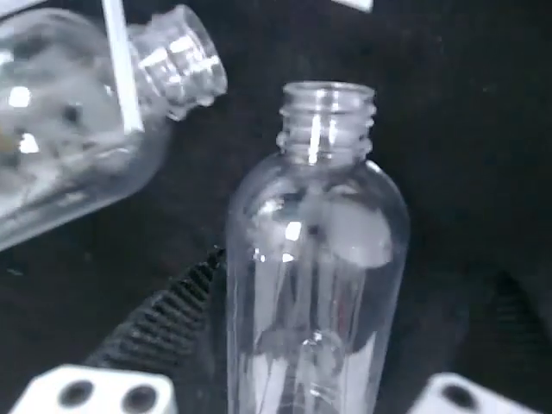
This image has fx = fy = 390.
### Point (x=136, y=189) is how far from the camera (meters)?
The z-distance from the camera to point (x=136, y=189) is 0.116 m.

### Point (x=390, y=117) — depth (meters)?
From the viewpoint of this photo, point (x=390, y=117) is 0.102 m away.

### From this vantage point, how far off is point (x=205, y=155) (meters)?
Point (x=205, y=155) is at a depth of 0.110 m.

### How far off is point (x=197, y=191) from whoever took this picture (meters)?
The z-distance from the camera to point (x=197, y=191) is 0.115 m.

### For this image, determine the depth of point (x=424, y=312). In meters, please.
Point (x=424, y=312) has a depth from the camera of 0.123 m.

